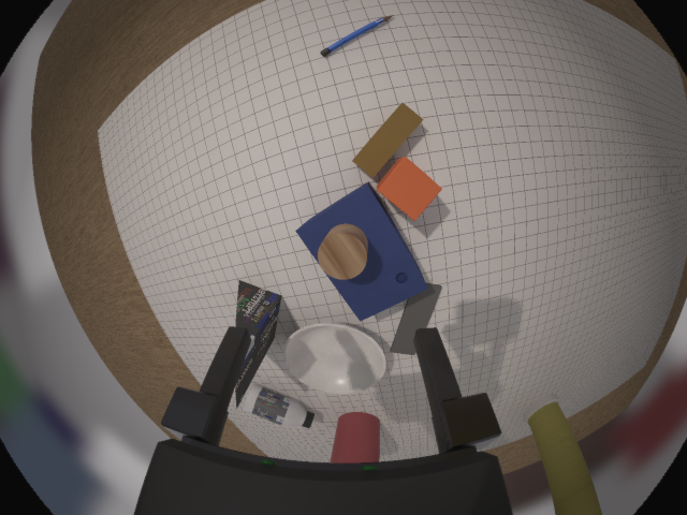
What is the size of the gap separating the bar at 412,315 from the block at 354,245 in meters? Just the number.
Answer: 0.009
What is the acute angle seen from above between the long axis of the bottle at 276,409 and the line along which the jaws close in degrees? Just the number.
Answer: 22
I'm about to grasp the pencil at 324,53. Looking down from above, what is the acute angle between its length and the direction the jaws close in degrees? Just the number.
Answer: 35
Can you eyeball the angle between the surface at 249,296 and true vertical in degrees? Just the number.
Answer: 0
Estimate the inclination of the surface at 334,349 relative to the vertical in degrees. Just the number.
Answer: 90
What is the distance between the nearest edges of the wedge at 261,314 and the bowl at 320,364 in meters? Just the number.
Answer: 0.021
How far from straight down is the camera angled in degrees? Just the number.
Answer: 22
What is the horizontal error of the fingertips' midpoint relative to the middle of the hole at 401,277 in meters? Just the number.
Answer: 0.049
